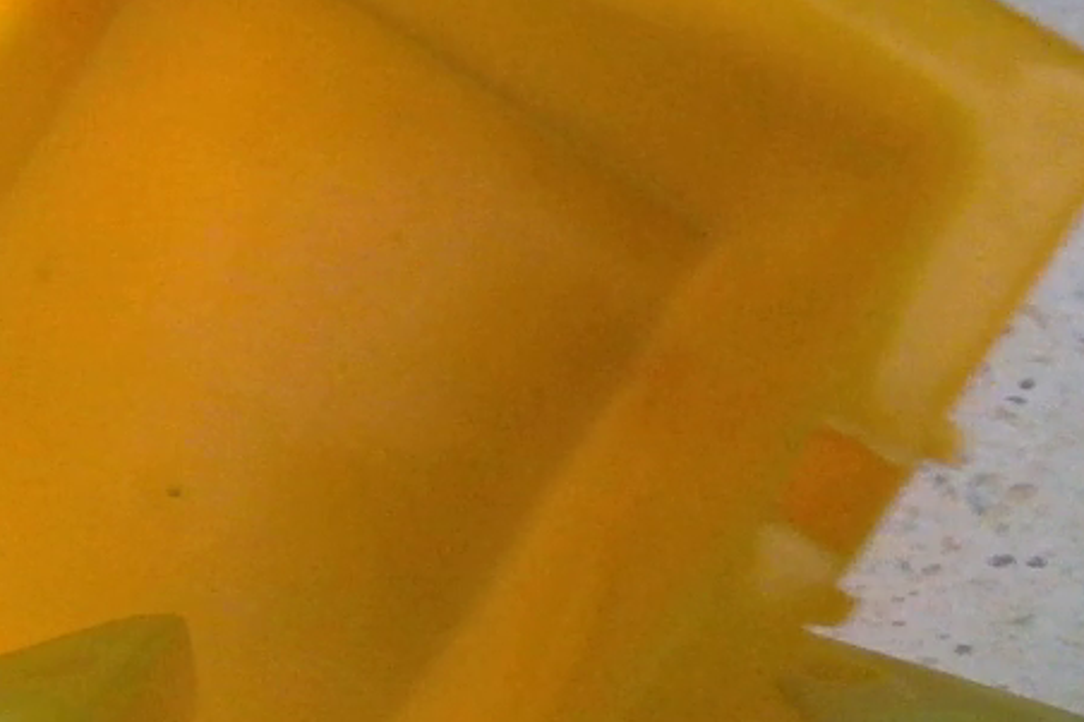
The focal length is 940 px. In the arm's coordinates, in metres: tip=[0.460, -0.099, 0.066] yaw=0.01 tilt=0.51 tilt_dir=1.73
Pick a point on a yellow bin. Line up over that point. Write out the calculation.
Yellow bin: at (356, 209)
Going straight down, the gripper lands at: (475, 559)
Offset right in the picture ≈ -0.018 m
Offset up in the picture ≈ 0.053 m
Picture right, in the arm's axes = (cos(yaw), sin(yaw)) = (cos(0.01), sin(0.01)) = (1.000, 0.010)
Picture up, in the arm's axes = (-sin(yaw), cos(yaw)) = (-0.010, 1.000)
Move = offset right · picture right + offset up · picture up = -0.018 · (1.000, 0.010) + 0.053 · (-0.010, 1.000) = (-0.019, 0.053) m
New position = tip + move = (0.460, -0.099) + (-0.019, 0.053) = (0.441, -0.046) m
Distance to move = √((-0.019)² + 0.053²) = 0.056 m
Lined up to begin with (within 0.02 m)? 0.056 ≥ 0.02, so no
